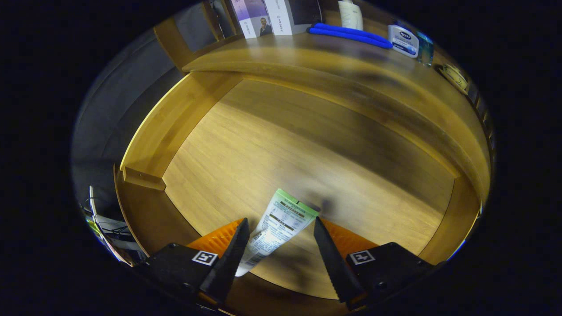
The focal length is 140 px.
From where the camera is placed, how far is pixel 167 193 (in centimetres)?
19.8

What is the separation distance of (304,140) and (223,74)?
0.21 meters

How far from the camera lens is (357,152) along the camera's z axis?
17.3 centimetres

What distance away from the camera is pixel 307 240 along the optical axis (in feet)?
0.47

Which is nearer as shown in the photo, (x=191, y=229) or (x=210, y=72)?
(x=191, y=229)

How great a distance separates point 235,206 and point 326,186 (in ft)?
0.39

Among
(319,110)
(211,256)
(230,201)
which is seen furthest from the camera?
(319,110)

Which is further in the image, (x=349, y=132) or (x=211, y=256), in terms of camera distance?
(x=349, y=132)

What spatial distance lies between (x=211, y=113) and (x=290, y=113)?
152mm

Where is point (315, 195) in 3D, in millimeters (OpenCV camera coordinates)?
(41, 51, 163)

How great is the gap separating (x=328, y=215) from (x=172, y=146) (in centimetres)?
28.1

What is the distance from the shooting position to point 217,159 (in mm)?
205

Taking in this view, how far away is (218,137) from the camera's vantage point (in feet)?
0.72

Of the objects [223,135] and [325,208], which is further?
[223,135]

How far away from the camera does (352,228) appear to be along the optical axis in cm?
13.9

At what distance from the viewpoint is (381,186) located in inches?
5.98

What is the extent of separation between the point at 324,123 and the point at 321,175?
0.291 ft

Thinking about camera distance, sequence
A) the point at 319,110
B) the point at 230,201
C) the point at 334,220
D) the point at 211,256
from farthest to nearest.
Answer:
the point at 319,110, the point at 230,201, the point at 334,220, the point at 211,256

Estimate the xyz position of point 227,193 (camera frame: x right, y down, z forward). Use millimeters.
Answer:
(-73, 54, 182)

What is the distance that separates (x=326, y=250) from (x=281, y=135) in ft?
0.56

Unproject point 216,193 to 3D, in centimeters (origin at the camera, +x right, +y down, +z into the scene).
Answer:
(-9.1, 5.6, 18.4)

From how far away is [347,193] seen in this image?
0.517ft

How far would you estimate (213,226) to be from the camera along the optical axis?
165 millimetres
